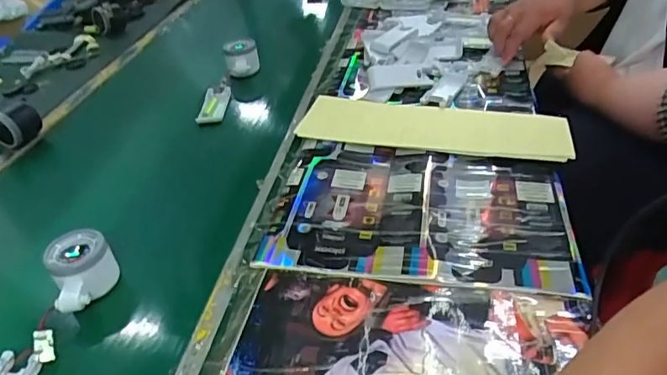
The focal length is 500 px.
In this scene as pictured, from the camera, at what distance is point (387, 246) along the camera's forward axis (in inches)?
20.41

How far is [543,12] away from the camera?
793 mm

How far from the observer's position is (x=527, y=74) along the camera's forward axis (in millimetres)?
789

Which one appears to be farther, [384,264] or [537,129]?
[537,129]

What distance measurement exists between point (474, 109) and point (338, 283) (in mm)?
366

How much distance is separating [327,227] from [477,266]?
163mm

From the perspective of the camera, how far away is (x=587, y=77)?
742 mm

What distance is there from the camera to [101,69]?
1020 mm

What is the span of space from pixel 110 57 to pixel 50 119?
0.783 feet

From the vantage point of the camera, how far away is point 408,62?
794 millimetres

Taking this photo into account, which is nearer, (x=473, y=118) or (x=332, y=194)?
(x=332, y=194)

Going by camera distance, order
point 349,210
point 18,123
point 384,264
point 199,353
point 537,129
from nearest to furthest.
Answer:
point 199,353 < point 384,264 < point 349,210 < point 537,129 < point 18,123

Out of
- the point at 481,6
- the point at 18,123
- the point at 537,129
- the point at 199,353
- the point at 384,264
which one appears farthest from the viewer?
the point at 481,6

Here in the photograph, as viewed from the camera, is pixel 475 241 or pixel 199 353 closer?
pixel 199 353

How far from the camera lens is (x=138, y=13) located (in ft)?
4.082

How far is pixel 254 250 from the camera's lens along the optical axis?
21.01 inches

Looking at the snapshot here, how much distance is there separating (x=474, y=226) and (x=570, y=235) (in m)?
0.094

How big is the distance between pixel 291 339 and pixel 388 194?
21.7 centimetres

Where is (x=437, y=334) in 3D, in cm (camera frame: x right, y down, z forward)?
(8.9, 12.6, 43.1)

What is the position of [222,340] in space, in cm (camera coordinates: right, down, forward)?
(-10.0, 13.7, 45.0)

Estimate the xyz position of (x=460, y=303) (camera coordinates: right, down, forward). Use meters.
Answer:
(0.115, 0.106, 0.455)

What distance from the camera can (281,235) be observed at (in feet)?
1.779

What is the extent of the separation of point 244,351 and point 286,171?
0.266 meters
